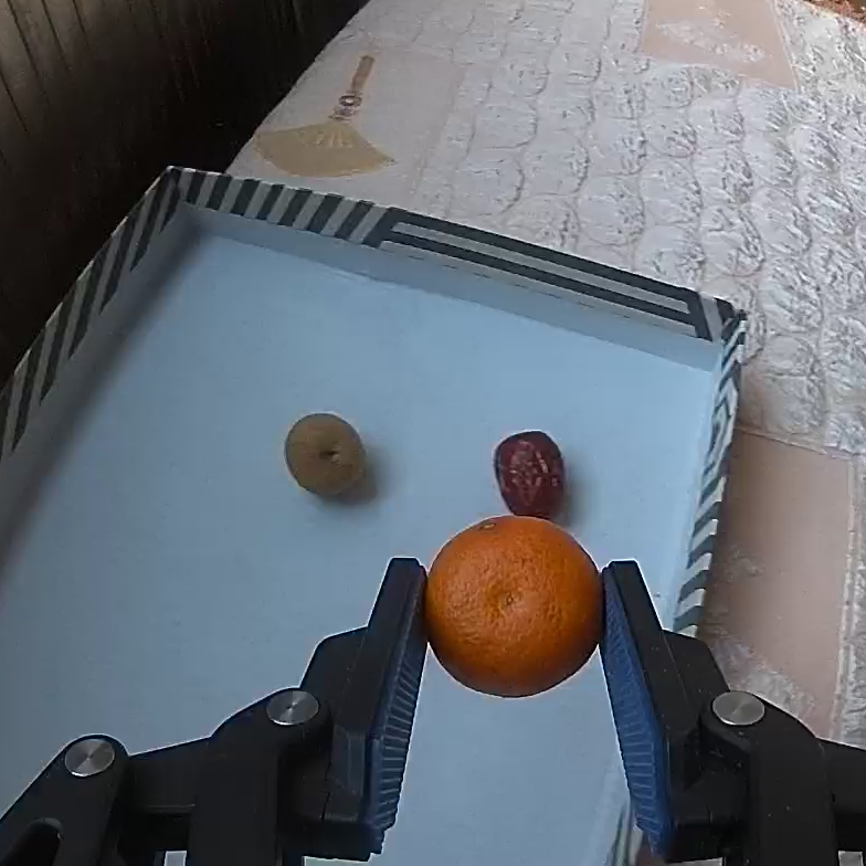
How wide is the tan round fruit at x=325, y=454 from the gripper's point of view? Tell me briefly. The tan round fruit at x=325, y=454: about 2.3 cm.
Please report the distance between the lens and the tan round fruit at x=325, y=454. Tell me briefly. Approximately 19.3 cm.
